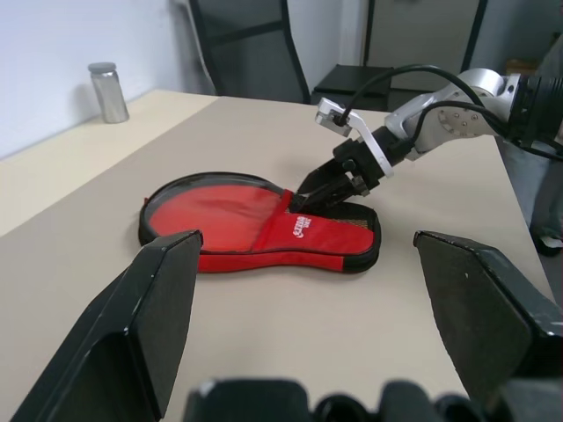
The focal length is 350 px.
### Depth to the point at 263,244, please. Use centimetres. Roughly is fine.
37 cm.

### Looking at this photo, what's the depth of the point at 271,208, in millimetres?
I'd say 427 mm.

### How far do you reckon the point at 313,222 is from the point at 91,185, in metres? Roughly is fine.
0.35 m

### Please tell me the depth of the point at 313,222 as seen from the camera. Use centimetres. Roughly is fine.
Looks like 39 cm.

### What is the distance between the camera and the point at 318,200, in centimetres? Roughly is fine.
I'd estimate 41 cm.

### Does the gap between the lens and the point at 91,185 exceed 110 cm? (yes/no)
No

